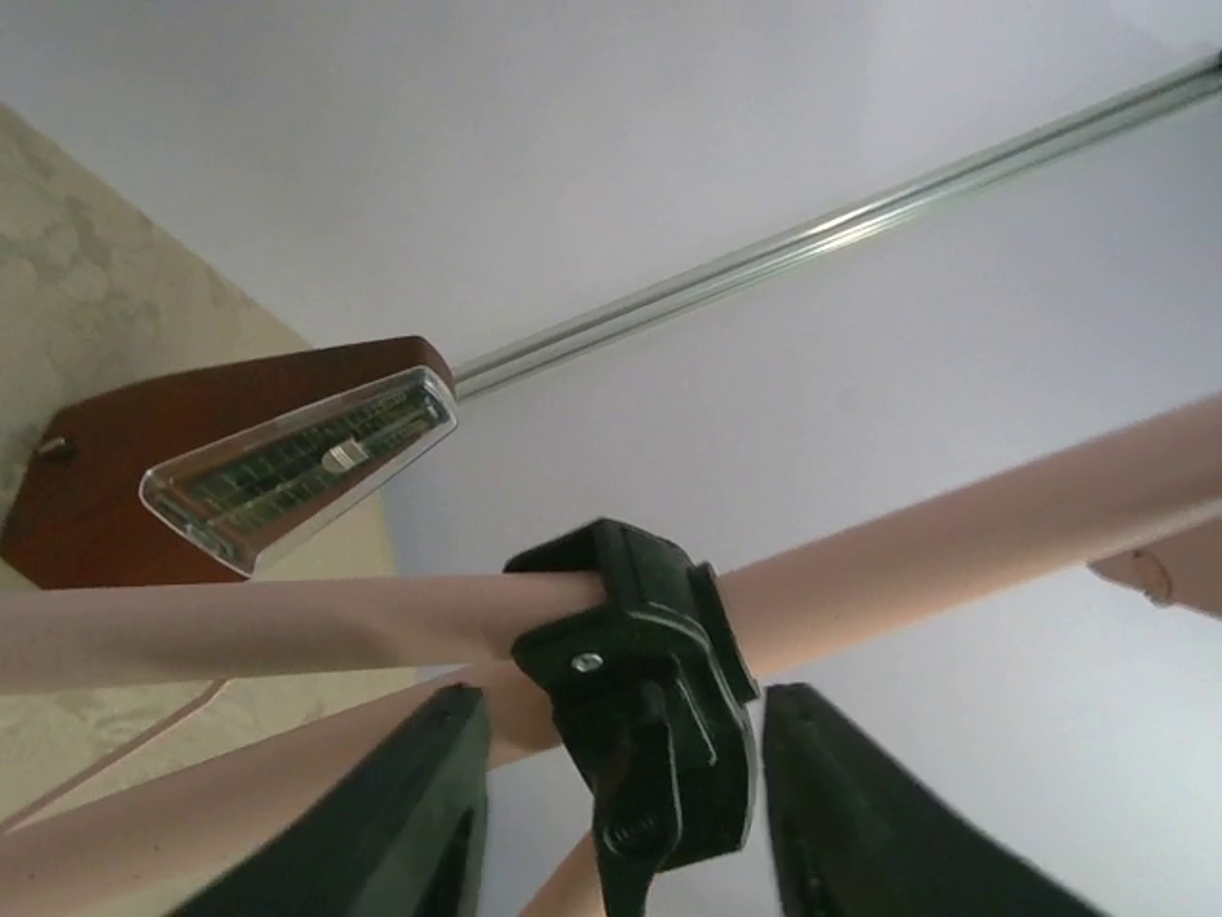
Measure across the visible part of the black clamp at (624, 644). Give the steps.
Physical size ≈ 5.7 cm
Edges: (582, 527), (702, 858)
Apparent size = √((702 - 582)² + (858 - 527)²) = 352 px
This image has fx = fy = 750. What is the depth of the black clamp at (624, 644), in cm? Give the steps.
Depth = focal length · physical size / apparent size = 750 · 5.7 / 352 = 12.1 cm
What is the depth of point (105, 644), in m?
0.10
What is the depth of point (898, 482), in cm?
69.9
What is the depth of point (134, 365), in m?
0.46
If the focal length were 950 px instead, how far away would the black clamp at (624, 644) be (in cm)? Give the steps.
Depth = focal length · physical size / apparent size = 950 · 5.7 / 352 = 15.4 cm
